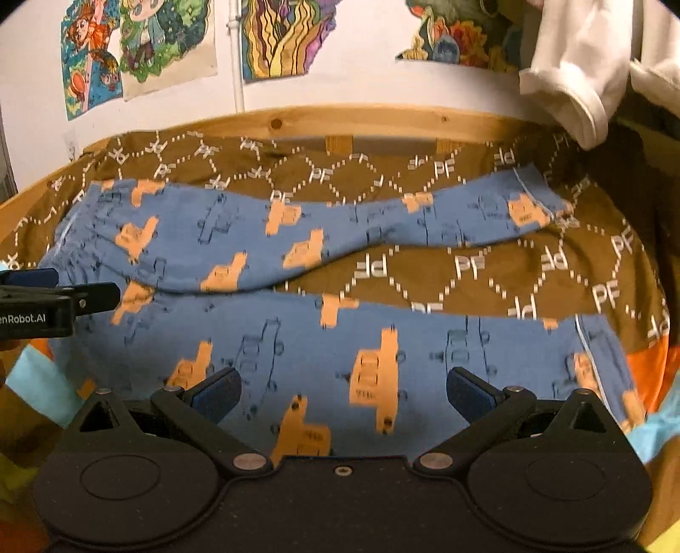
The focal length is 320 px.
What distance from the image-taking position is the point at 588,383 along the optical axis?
0.620ft

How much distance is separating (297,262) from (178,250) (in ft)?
0.488

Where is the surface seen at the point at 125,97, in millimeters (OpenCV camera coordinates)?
(-497, -441, 483)

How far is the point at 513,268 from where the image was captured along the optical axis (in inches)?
11.40

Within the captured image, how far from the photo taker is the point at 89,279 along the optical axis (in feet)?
0.961

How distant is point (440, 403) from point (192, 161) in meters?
0.457

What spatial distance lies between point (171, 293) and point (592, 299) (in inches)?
17.93

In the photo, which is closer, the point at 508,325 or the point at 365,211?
the point at 508,325

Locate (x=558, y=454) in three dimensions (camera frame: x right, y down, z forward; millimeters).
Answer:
(45, 34, 48)

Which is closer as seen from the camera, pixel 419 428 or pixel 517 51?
pixel 419 428

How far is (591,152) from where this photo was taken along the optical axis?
30.8cm

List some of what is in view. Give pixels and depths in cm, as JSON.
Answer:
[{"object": "brown bedspread", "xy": [489, 264], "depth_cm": 29.5}, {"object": "cuff", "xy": [595, 357], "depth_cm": 19.8}]

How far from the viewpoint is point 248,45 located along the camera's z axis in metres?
0.437

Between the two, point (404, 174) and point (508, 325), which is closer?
point (508, 325)

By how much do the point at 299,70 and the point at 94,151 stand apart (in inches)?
18.54

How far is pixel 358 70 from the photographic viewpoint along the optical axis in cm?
46.6

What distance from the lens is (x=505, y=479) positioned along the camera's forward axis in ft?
0.149

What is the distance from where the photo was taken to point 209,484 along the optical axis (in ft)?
0.150
